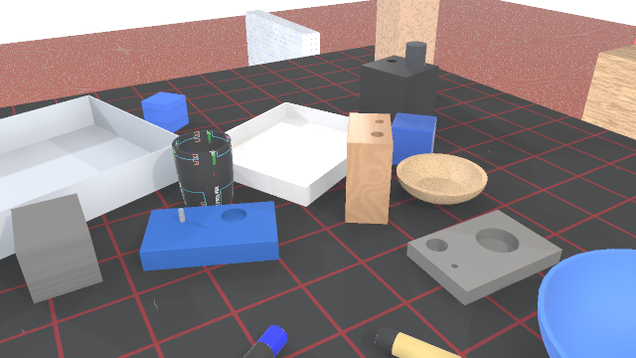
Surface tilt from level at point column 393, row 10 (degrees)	90°
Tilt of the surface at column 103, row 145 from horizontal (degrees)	0°
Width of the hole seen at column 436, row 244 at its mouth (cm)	1.7 centimeters
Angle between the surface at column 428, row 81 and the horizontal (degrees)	90°
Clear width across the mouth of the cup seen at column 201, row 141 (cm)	4.6 centimeters
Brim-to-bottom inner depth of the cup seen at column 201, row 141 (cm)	5.5 centimeters
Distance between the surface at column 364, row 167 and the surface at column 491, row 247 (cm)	11.9 centimeters
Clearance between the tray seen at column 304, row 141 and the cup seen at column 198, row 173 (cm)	1.2 centimeters
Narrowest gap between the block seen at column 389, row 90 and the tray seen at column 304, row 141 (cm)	1.3 centimeters
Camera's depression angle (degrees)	29°
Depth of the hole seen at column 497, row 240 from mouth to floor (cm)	1.0 centimeters
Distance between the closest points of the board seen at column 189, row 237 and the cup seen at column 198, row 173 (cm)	2.0 centimeters
